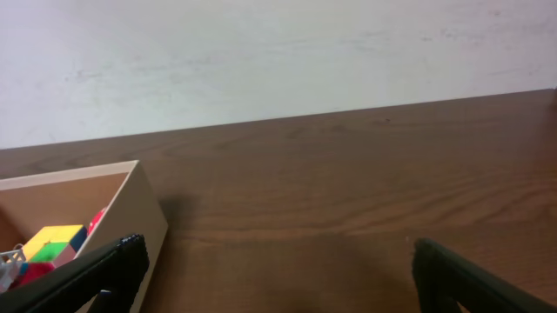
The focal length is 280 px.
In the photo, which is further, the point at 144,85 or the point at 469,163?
the point at 144,85

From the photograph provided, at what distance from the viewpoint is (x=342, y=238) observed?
0.315 metres

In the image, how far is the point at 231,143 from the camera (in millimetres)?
545

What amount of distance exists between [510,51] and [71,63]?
866 millimetres

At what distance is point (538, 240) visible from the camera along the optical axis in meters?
0.281

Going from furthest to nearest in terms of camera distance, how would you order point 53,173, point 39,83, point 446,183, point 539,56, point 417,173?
point 39,83, point 539,56, point 417,173, point 446,183, point 53,173

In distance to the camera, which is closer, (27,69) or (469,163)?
(469,163)

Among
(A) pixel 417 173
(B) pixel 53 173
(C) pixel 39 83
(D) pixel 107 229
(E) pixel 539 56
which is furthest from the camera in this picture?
(C) pixel 39 83

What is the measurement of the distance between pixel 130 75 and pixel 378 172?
1.681 ft

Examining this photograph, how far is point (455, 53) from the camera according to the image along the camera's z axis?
544 mm

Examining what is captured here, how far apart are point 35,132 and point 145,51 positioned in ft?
1.158

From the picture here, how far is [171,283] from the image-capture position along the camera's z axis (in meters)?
0.291

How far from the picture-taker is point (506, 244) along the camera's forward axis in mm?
281

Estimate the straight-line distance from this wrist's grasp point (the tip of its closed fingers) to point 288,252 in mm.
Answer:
225

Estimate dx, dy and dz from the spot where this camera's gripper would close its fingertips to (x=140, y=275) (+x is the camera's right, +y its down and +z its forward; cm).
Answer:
(-4.6, 0.6, 0.1)

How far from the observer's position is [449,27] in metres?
0.521

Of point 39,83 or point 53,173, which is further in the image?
point 39,83

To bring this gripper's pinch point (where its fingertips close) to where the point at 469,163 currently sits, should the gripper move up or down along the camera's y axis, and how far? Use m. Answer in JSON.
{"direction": "up", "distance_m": 0.024}

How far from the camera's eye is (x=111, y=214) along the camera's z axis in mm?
247

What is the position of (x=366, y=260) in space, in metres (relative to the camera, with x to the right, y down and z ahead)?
(0.093, 0.107, 0.287)

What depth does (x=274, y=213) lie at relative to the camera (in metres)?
0.363

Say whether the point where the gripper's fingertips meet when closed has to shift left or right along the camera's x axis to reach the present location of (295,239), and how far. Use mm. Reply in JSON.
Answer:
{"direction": "right", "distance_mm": 22}

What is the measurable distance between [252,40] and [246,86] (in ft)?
0.300

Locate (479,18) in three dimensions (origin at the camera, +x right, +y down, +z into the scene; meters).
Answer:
(0.373, -0.251, 0.513)

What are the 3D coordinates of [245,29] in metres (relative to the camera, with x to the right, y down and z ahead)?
(-0.056, -0.236, 0.526)

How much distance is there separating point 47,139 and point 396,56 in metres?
0.796

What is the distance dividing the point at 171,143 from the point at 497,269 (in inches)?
21.53
